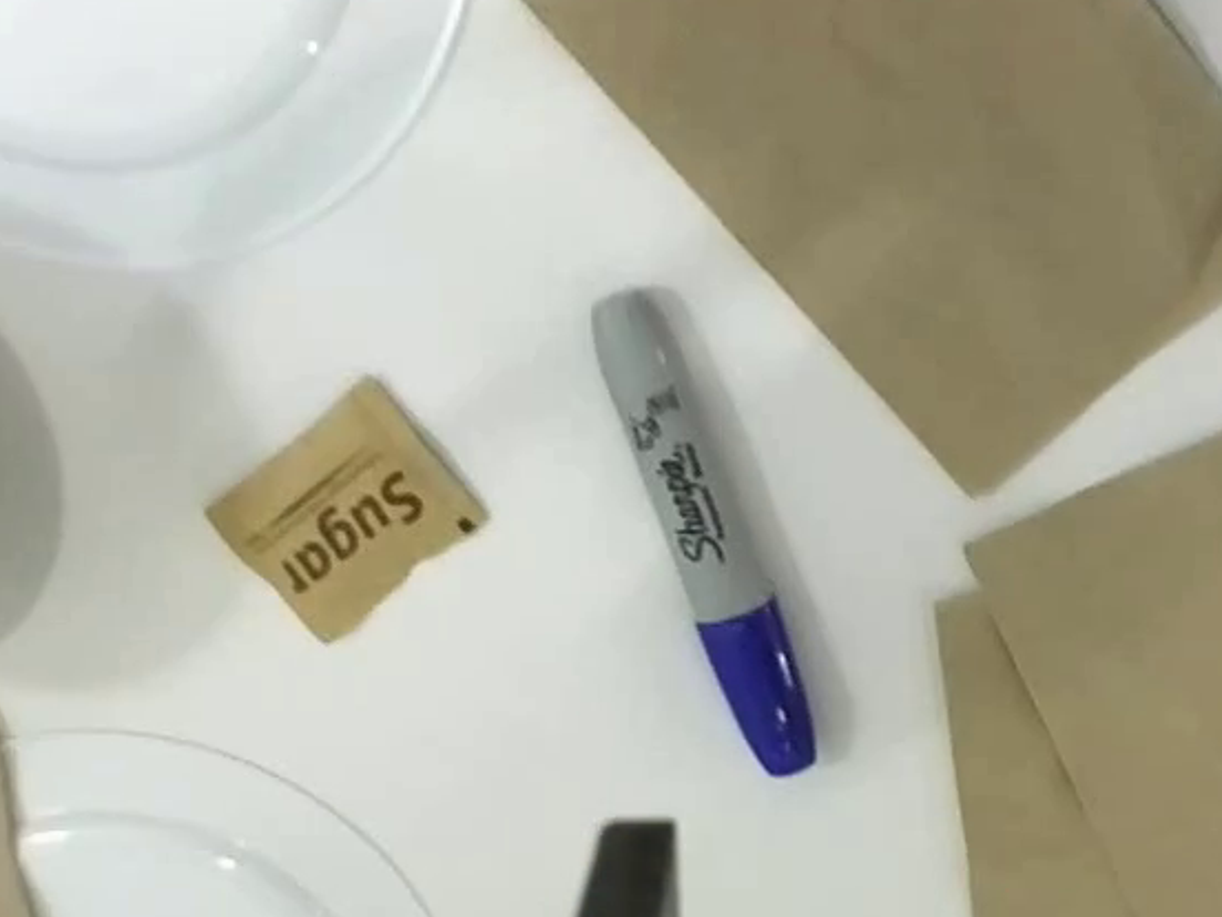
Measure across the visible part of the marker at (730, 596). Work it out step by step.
Physical size ~ 13.6 cm
Edges: (621, 296), (795, 772)
Size in pixels = sqrt((795 - 621)**2 + (772 - 296)**2) = 507 px
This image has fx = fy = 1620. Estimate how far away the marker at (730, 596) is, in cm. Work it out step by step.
Distance from the camera = focal length * physical size / size in pixels = 1620 * 13.6 / 507 = 43.5 cm
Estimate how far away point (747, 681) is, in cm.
43.6
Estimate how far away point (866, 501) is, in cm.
42.7
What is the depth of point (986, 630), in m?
0.442
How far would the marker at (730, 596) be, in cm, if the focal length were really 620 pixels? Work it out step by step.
Distance from the camera = focal length * physical size / size in pixels = 620 * 13.6 / 507 = 16.6 cm
